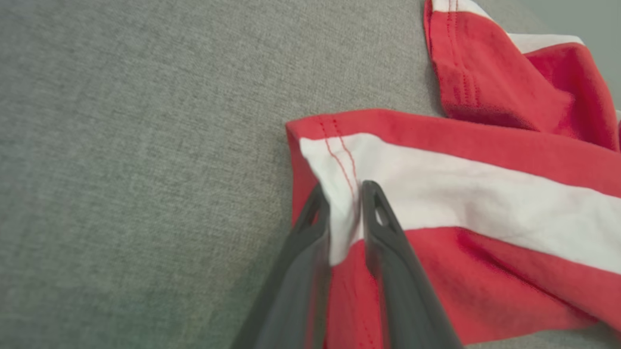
[request] Looking at this photo, what's the depth of the spot at pixel 183,9? Answer in a sentence.
[reply] That's 11.9 centimetres.
[request] what depth is the spot at pixel 593,264 at
Tell me briefly.
[reply] Roughly 12.8 centimetres.
[request] how far away is the spot at pixel 212,161 from the camera in this shot
Answer in a sentence.
[reply] The spot at pixel 212,161 sits about 10.7 centimetres away.
[request] what is distance between the spot at pixel 593,264 and the spot at pixel 456,118
Tell me briefly.
[reply] Close to 10.1 centimetres.
[request] What is the true 3D distance from the spot at pixel 179,187 to the spot at pixel 194,109? Tell me briefly.
[reply] Around 2.9 centimetres.
[request] Guess how far the spot at pixel 456,118 is from the lens. Answer in a sentence.
[reply] It's roughly 15.8 centimetres from the lens.
[request] the depth at the spot at pixel 189,62? Answer in a sentence.
[reply] The spot at pixel 189,62 sits about 11.3 centimetres away.
[request] How far off is the spot at pixel 179,187 from whoever took this picture? Answer in a sentence.
[reply] It's roughly 10.0 centimetres from the lens.
